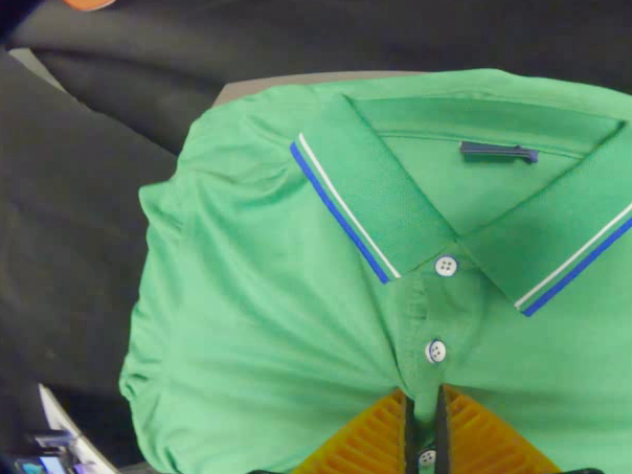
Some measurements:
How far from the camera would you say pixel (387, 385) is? The depth of pixel (387, 385) is 12.7 cm.
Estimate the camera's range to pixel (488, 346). The depth of pixel (488, 346) is 11.5 cm.
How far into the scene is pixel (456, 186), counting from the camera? Along the camera's viewing axis, pixel (456, 186) is 13.4 cm out.
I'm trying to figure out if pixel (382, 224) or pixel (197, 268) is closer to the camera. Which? From the camera's viewpoint, the closer of pixel (382, 224) and pixel (197, 268) is pixel (382, 224).
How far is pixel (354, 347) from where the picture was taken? Pixel (354, 347) appears at a camera distance of 13.3 cm.
